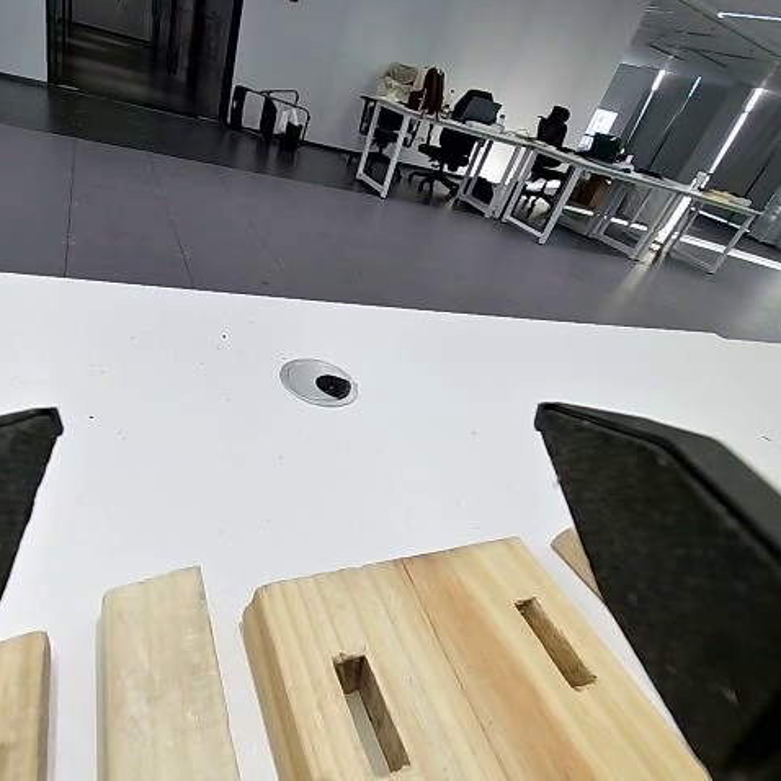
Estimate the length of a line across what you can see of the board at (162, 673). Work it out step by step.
True size ≈ 3.5 cm
Endpoints: (103, 673), (218, 673)
Apparent size = 218 - 103 = 115 px
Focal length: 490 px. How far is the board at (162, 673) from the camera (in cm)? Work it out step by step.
Distance from the camera = focal length · true size / apparent size = 490 · 3.5 / 115 = 14.9 cm
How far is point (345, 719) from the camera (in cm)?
15.8
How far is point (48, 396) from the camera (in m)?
0.29
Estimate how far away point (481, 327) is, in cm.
56.3
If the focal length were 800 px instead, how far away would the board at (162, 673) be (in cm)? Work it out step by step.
Distance from the camera = focal length · true size / apparent size = 800 · 3.5 / 115 = 24.3 cm
